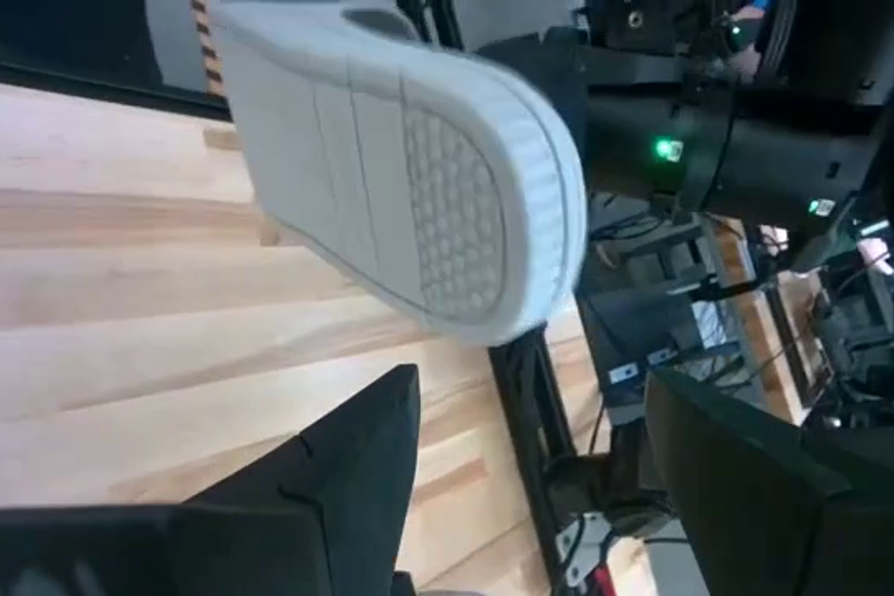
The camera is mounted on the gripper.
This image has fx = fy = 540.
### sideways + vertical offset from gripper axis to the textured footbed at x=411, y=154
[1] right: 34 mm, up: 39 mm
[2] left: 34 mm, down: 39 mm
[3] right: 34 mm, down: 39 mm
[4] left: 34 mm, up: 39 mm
[4] left: 34 mm, up: 39 mm

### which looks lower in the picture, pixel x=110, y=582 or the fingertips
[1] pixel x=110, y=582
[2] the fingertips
[1] pixel x=110, y=582

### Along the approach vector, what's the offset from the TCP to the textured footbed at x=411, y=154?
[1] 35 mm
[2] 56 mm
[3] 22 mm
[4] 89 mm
[2] 56 mm

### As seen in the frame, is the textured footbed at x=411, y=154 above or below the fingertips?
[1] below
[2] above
[2] above

